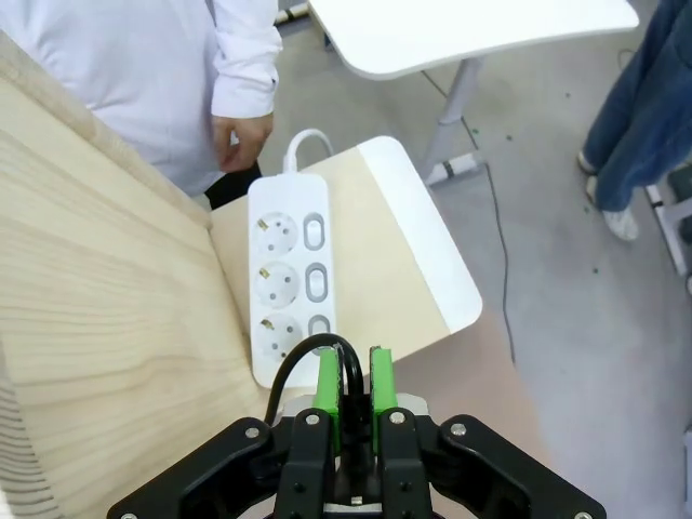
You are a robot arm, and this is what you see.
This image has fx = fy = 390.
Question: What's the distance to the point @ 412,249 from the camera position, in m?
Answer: The point @ 412,249 sits about 0.35 m away.

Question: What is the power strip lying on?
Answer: A light wooden surface

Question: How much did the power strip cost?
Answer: Can't tell from the photo

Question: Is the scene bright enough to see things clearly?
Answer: Yes, the scene is brightly lit, though the image looks a little soft.

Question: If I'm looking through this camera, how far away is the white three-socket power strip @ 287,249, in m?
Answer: The white three-socket power strip @ 287,249 sits about 0.32 m away.

